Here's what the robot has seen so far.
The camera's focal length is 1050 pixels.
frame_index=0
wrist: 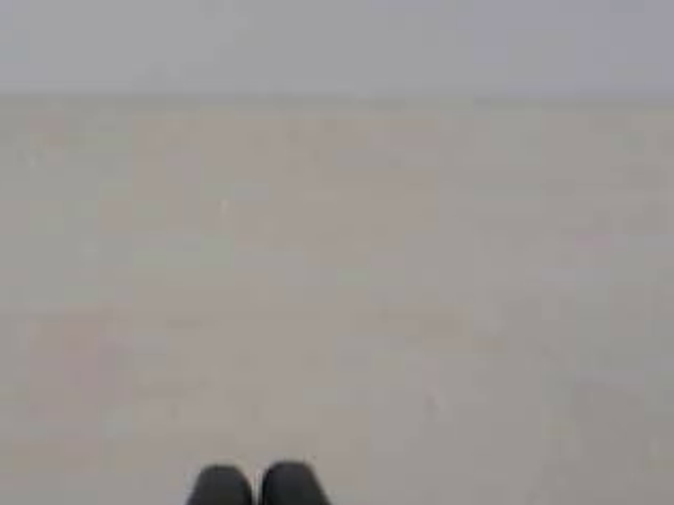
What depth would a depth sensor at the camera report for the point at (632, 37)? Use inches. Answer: About 25.5 inches
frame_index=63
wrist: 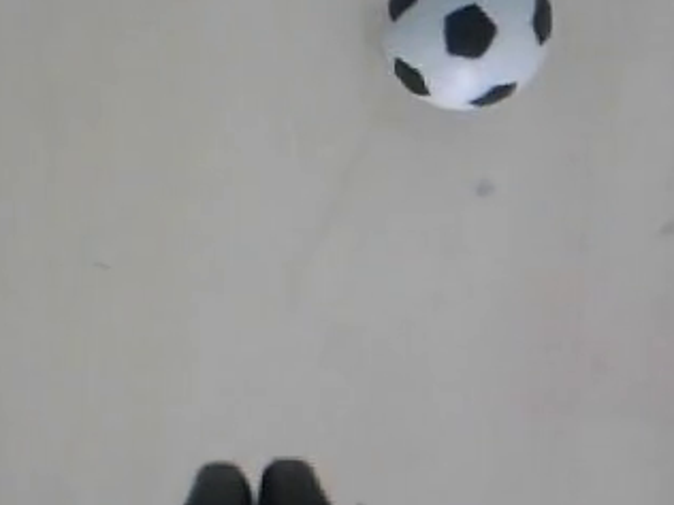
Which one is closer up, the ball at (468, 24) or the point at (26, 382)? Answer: The ball at (468, 24)
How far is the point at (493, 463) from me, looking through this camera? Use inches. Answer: About 10.7 inches
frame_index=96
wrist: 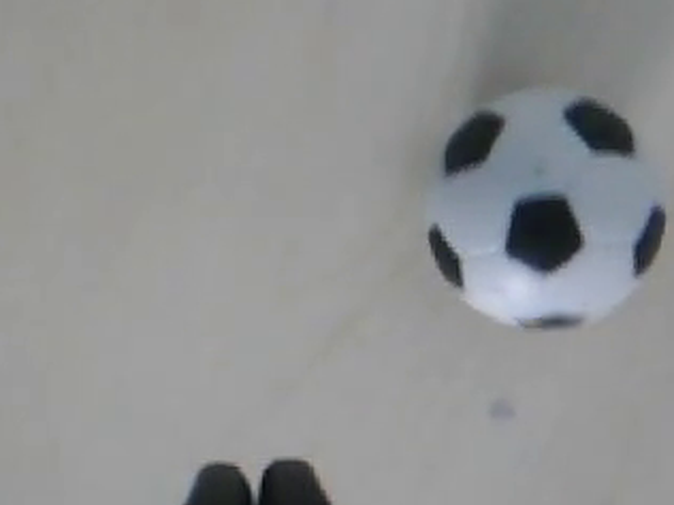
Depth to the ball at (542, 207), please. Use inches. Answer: About 5.6 inches
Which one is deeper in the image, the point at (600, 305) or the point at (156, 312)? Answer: The point at (156, 312)
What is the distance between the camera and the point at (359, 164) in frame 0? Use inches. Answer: About 23.3 inches
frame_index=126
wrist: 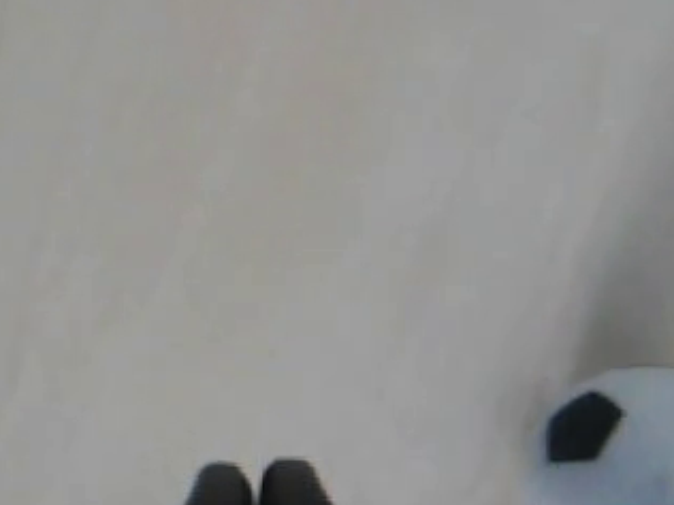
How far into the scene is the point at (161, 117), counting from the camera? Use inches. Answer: About 5.7 inches
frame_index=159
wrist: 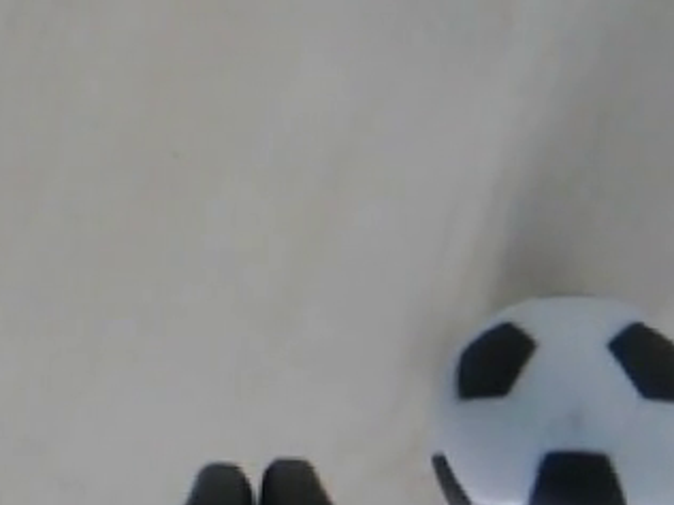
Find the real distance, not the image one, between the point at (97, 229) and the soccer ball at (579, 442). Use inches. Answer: About 2.6 inches
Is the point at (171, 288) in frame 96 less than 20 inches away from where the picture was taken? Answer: Yes
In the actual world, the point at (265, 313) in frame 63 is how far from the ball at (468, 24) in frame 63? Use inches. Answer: About 3.3 inches
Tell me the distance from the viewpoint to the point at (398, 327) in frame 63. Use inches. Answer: About 10.2 inches
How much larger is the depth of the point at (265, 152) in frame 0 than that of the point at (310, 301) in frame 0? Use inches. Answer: About 5.0 inches
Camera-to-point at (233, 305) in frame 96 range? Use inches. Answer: About 7.0 inches
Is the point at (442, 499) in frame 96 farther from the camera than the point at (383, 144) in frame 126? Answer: Yes
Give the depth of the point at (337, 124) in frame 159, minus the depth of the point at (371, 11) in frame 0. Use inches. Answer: -19.6 inches
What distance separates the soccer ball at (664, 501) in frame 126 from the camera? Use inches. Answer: About 4.9 inches
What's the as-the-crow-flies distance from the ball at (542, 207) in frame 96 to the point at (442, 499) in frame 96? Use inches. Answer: About 2.8 inches
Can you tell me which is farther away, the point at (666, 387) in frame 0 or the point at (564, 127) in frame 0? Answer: The point at (564, 127) in frame 0
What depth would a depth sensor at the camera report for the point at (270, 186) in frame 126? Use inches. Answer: About 5.8 inches
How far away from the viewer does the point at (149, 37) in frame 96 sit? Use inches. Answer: About 6.5 inches
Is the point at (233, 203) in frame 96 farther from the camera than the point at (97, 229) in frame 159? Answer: Yes
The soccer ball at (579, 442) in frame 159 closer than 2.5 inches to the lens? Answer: No
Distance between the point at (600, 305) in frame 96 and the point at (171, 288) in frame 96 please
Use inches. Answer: About 2.7 inches
